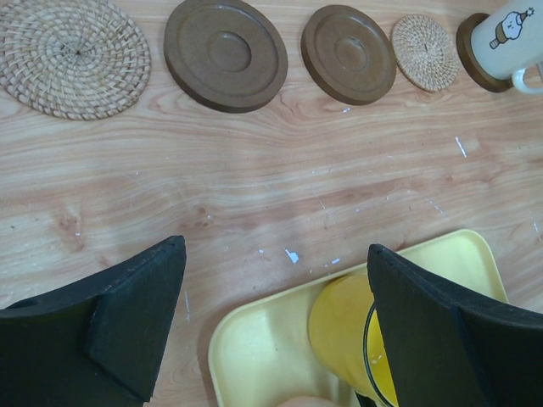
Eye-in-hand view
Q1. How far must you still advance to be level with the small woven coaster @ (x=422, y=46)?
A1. 0.316 m

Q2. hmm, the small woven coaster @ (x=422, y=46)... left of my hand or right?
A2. right

